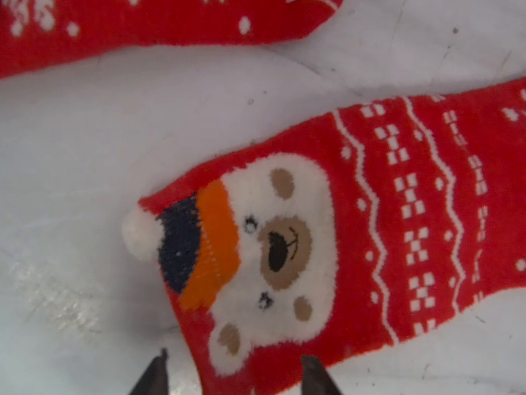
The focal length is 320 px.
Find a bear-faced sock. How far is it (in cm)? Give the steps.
Position in the image: (430, 220)
Endpoints: (397, 97), (467, 307)
Size in pixels = √((467 − 397)² + (307 − 97)²) = 221 px
Physical size ≈ 7.7 cm
Distance = focal length × physical size / size in pixels = 320 × 7.7 / 221 = 11.1 cm
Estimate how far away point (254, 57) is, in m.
0.106
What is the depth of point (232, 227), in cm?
9.2
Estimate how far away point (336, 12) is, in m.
0.109
